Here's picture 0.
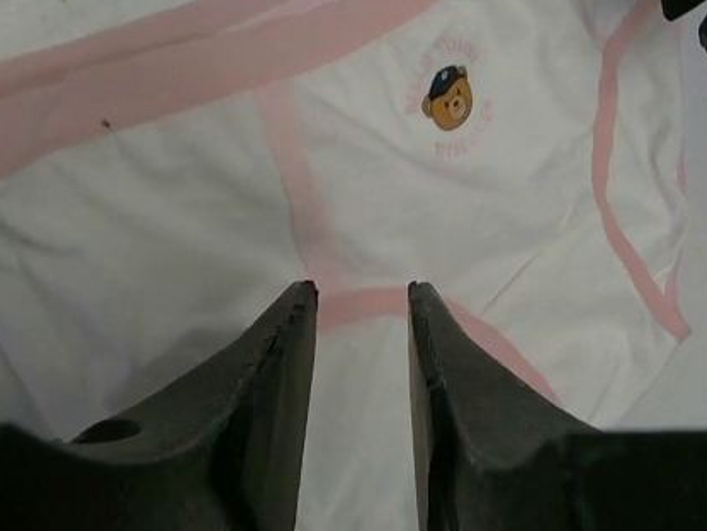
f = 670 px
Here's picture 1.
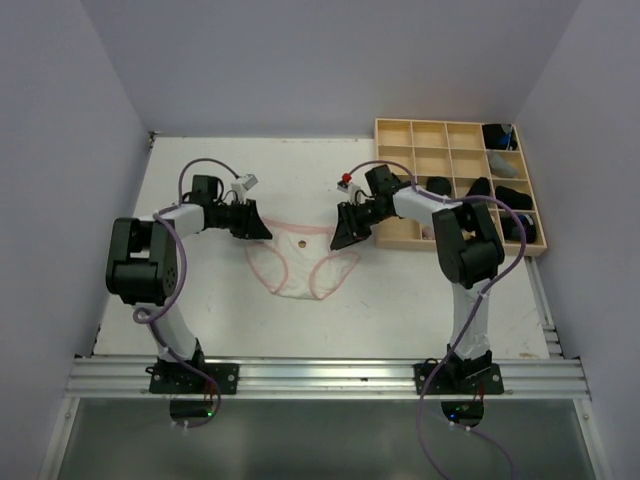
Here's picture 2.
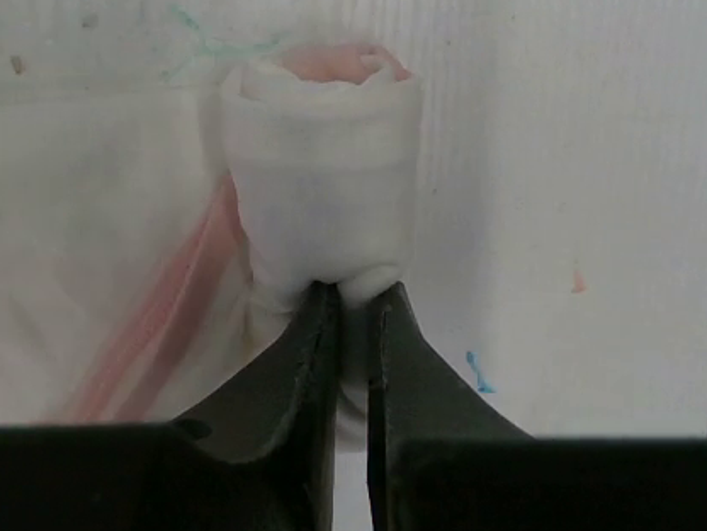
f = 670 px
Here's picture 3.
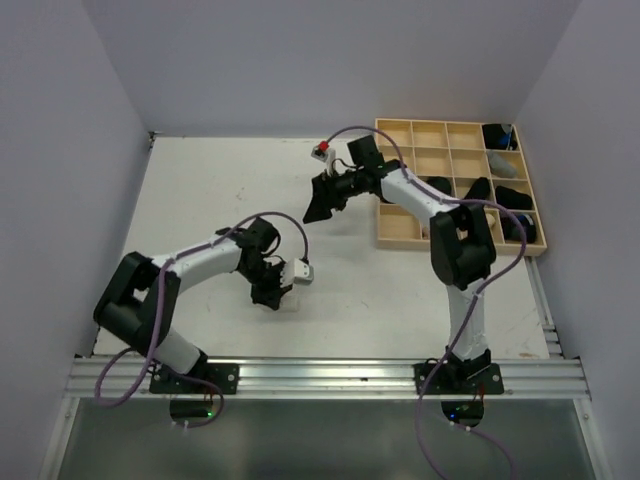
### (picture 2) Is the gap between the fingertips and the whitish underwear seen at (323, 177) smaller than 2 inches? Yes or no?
yes

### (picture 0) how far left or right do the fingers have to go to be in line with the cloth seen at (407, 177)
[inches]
0.4 right

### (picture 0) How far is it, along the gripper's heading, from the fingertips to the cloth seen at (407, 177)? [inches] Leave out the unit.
2.5

